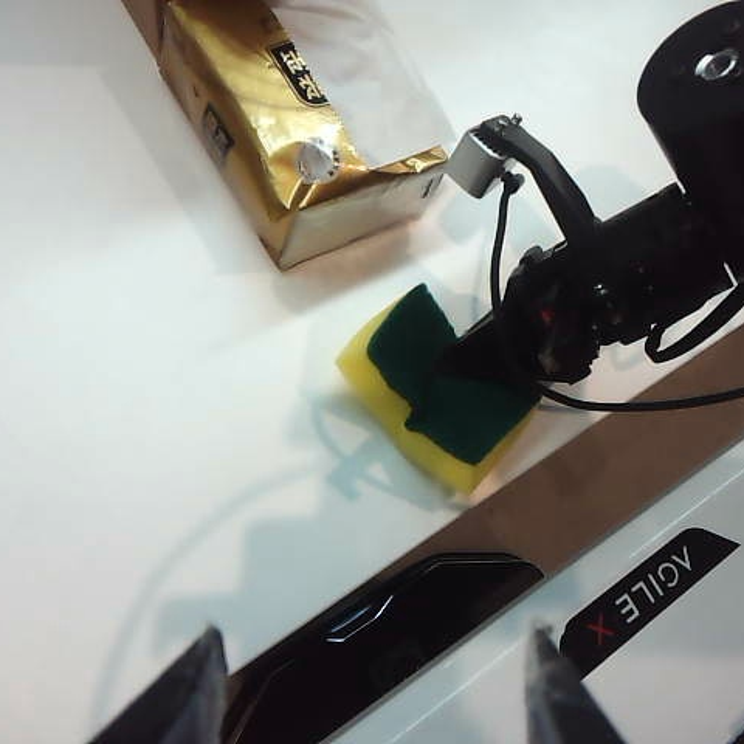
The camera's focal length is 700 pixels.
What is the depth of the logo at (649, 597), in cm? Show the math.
Actual size ~ 2.6 cm
Endpoints: (630, 574), (661, 611)
Size in the image = sqrt((661 - 630)**2 + (611 - 574)**2) = 48 px
Depth = focal length * actual size / size in the image = 700 * 2.6 / 48 = 37.9 cm
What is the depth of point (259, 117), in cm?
34.9
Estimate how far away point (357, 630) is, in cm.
35.1
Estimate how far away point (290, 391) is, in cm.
36.9
